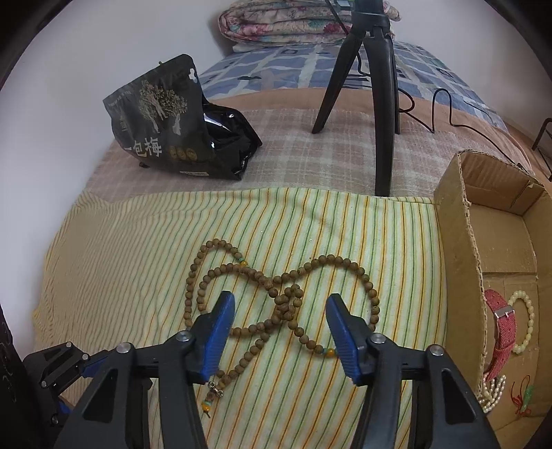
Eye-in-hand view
Prompt: Distance of the cardboard box at (459, 242) from the lens?
Response: 10.6 centimeters

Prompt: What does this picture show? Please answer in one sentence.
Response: The picture shows a gripper with blue finger pads in front of a brown beaded string on a striped cloth, with a black packet, a black stand and a cardboard box nearby.

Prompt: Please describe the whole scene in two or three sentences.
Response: A long string of brown beads lies loosely looped on a striped cloth, with two black gripper fingers with blue pads reaching in from the bottom of the view. A shiny black packet and a black stand are behind it, and a cardboard box holding a red band and strings of pale beads is on the right. Further back are patterned fabrics and a black cable.

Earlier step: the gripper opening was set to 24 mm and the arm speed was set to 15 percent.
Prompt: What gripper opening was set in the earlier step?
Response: 24 mm

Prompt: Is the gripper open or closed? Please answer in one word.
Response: Open

